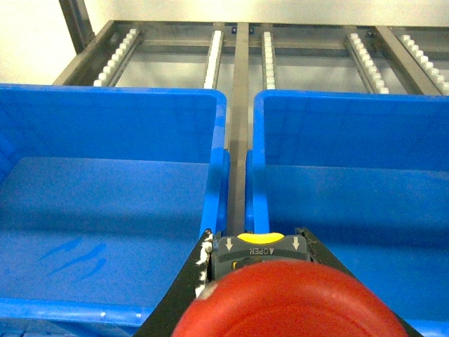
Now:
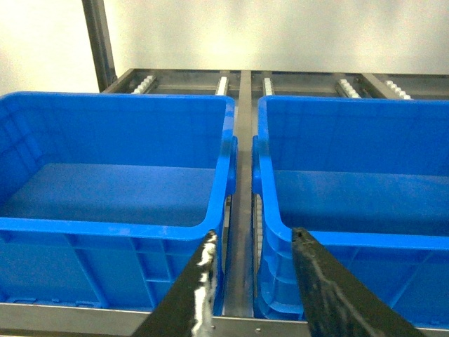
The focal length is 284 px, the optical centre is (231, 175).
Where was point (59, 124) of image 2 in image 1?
[27, 119]
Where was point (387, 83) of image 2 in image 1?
[404, 38]
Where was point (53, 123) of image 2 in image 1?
[20, 118]
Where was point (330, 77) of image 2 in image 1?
[339, 30]
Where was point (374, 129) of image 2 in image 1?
[385, 127]
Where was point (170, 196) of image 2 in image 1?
[158, 199]
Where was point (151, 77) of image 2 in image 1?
[135, 31]
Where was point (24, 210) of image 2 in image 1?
[3, 218]
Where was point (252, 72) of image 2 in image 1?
[250, 25]
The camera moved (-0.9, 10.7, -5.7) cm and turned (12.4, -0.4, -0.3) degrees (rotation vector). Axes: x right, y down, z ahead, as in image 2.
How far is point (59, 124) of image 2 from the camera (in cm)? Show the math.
In image 1: (27, 119)
Lens distortion: small
Without the rotation = (27, 119) rotated by (-12.4, 0.4, 0.3) degrees = (34, 180)
Disparity in y = 180 - 124 = 56 px
Pixels from centre = 180 - 175 = 5 px
Depth = (focal length · move down - pixels from centre · move ahead) / disparity = (284 · 10.7 - 5 · (-5.7)) / 56 = (3038.8 - (-28.5)) / 56 = 3067.3 / 56 = 54.8 cm
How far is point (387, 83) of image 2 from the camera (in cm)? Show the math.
In image 1: (404, 38)
Lens distortion: small
Without the rotation = (404, 38) rotated by (-12.4, 0.4, 0.3) degrees = (394, 108)
Disparity in y = 108 - 83 = 25 px
Pixels from centre = 108 - 175 = -67 px
Depth = (focal length · move down - pixels from centre · move ahead) / disparity = (284 · 10.7 - (-67) · (-5.7)) / 25 = (3038.8 - 381.9) / 25 = 2656.9 / 25 = 106.3 cm
